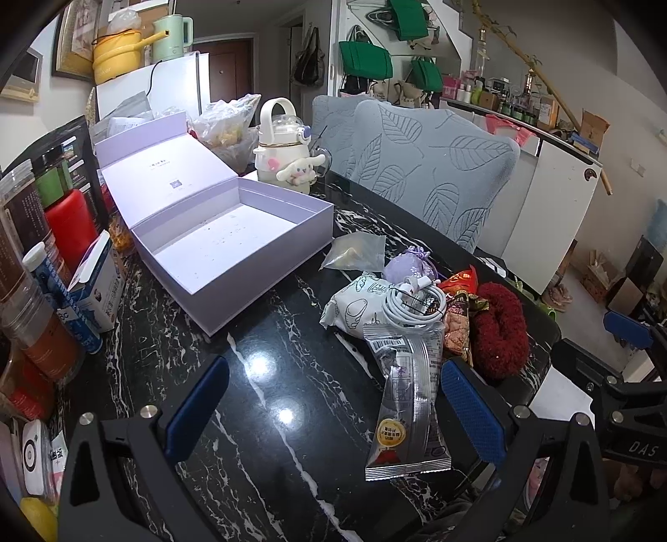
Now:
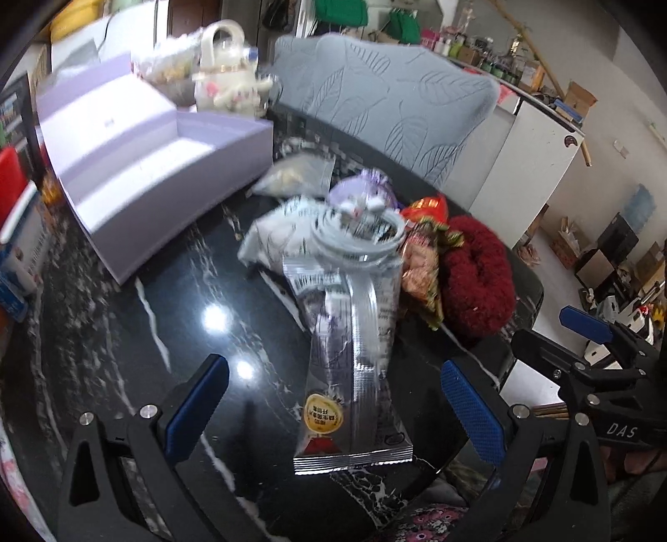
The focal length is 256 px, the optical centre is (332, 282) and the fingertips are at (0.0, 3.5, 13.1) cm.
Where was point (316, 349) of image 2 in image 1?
[389, 388]
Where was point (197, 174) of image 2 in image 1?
[277, 249]
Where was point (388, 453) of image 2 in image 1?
[433, 463]
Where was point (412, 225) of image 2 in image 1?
[451, 297]
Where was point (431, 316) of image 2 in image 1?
[464, 364]
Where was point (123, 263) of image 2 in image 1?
[216, 322]
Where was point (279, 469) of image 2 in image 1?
[353, 477]
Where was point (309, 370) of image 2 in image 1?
[382, 403]
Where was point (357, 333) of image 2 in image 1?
[416, 377]
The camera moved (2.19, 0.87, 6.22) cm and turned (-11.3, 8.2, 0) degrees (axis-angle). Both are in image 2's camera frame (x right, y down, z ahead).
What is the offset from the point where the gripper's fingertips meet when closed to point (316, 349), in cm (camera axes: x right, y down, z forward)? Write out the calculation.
In image 1: (389, 388)
Lens distortion: too large to triangulate
Depth by eye: about 11.2 cm
Right of the camera = (x - centre x) * depth / focal length = (316 - 332) * 11.2 / 256 = -0.7 cm
Down from the camera = (y - centre y) * depth / focal length = (349 - 282) * 11.2 / 256 = 2.9 cm
From the fingertips = (right, down, depth) - fingertips = (-0.7, 2.9, 11.2) - (0.0, 3.5, 13.1) = (-0.7, -0.6, -1.9) cm
Is that point where the fingertips would close? yes
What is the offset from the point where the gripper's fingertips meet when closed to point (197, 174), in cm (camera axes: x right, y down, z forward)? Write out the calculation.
In image 1: (277, 249)
Lens distortion: too large to triangulate
Depth by eye: about 19.1 cm
Right of the camera: about -12.0 cm
Down from the camera: about -9.6 cm
From the fingertips = (right, down, depth) - fingertips = (-12.0, -9.6, 19.1) - (0.0, 3.5, 13.1) = (-12.0, -13.1, 6.0) cm
Is that point where the fingertips would close? no
